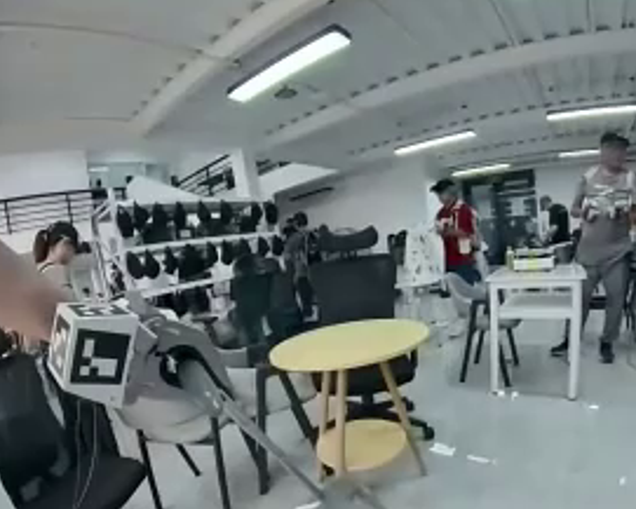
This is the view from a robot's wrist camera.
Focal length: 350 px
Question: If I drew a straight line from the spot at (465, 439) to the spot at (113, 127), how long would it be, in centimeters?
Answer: 424.7

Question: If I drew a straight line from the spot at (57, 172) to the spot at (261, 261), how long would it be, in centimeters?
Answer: 709.9

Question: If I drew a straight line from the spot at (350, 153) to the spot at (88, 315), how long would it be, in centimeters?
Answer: 599.6

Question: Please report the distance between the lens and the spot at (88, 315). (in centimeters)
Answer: 28.0

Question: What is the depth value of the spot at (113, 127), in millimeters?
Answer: 3601

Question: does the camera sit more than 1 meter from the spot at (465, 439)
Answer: Yep.

